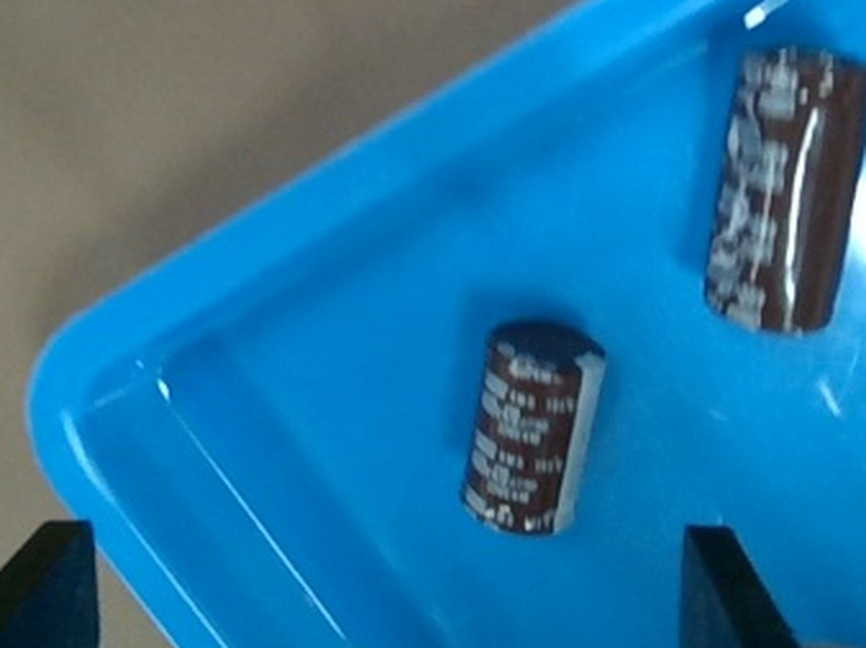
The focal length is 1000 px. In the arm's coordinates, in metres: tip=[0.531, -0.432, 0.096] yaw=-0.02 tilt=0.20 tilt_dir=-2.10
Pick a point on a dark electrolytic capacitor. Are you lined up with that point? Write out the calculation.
Dark electrolytic capacitor: pixel (541, 372)
Where the gripper would land: (449, 338)
Error right in the image ~ 0.024 m
Error up in the image ~ 0.003 m
Image right, in the arm's axes = (cos(yaw), sin(yaw)) = (cos(-0.02), sin(-0.02)) = (1.000, -0.020)
Image up, in the arm's axes = (-sin(yaw), cos(yaw)) = (0.020, 1.000)
Move = error right * image right + error up * image up = 0.024 * (1.000, -0.020) + 0.003 * (0.020, 1.000) = (0.024, 0.003) m
New position = tip + move = (0.531, -0.432) + (0.024, 0.003) = (0.555, -0.429) m
Length of the move = sqrt(0.024**2 + 0.003**2) = 0.024 m
Lined up (within 0.02 m)? 0.024 >= 0.02, so no
